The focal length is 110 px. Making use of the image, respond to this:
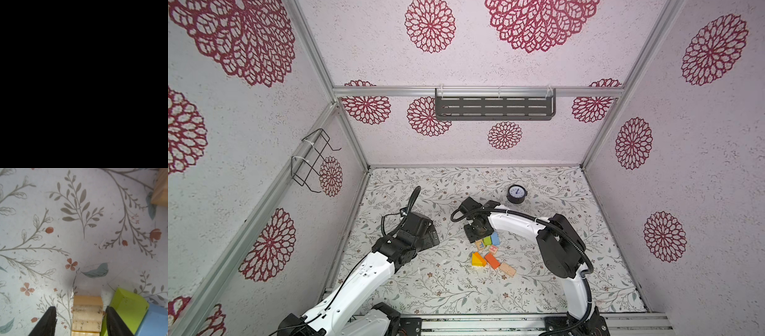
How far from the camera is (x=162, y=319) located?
0.108 metres

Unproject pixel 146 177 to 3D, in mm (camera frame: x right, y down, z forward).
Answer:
(56, -63, 97)

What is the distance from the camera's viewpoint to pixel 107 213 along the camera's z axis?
102mm

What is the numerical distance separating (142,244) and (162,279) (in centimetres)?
4.4

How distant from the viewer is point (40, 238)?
10.4 centimetres

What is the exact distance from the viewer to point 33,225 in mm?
102

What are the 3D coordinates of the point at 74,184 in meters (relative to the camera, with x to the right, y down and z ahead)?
(-0.009, -0.057, 0.097)

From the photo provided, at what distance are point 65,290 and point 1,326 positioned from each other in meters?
0.087

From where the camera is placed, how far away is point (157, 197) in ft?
0.304

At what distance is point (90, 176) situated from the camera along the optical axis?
0.096m

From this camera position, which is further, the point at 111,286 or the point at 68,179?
the point at 111,286

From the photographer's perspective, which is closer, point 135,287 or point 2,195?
point 2,195

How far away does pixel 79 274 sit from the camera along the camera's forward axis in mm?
112

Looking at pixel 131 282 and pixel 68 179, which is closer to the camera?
pixel 68 179

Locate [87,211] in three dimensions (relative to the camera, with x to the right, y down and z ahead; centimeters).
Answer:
(0.3, -3.6, 10.1)

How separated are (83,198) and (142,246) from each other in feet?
0.240

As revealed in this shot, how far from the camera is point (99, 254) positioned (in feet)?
0.357

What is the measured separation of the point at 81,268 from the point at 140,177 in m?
0.096

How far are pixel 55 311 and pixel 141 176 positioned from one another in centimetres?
13.7

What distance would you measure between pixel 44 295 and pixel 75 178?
4.47 inches

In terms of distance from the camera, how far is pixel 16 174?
0.307 ft
